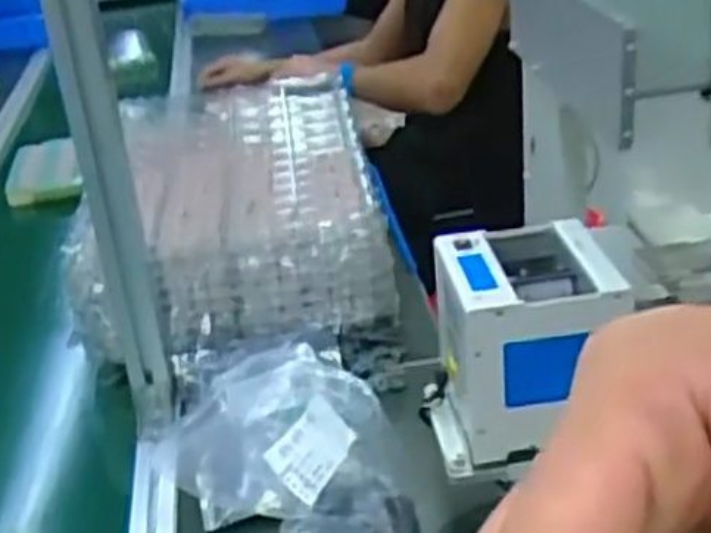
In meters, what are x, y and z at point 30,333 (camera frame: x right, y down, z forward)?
(-0.583, 0.120, 1.780)

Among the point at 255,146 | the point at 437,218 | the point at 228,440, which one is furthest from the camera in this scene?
the point at 437,218

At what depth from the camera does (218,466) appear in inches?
35.16

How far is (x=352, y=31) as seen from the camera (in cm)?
250.7

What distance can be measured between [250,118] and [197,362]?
483 millimetres

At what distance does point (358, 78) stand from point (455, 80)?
6.95 inches

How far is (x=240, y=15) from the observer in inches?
95.65

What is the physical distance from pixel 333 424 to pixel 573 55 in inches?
14.85

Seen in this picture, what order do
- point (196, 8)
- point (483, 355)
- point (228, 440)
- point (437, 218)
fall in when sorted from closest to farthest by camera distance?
point (483, 355), point (228, 440), point (437, 218), point (196, 8)

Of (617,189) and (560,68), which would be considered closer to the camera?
(560,68)

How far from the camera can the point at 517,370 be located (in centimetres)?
73.4

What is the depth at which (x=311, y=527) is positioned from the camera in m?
0.816

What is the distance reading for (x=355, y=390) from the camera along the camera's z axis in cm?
85.4

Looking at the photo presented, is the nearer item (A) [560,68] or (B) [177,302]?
(A) [560,68]

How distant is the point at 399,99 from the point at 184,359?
728mm

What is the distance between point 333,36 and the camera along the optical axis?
2.510m

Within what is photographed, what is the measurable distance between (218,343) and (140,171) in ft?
1.162

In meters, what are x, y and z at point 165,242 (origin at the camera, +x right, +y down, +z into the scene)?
(-0.208, -0.027, 1.086)

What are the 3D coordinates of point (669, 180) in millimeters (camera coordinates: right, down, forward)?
(338, -93, 1068)

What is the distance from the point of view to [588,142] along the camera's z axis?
981 mm

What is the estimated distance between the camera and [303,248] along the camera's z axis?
1076mm

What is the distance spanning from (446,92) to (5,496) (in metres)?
1.150

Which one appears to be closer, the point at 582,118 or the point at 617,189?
the point at 582,118
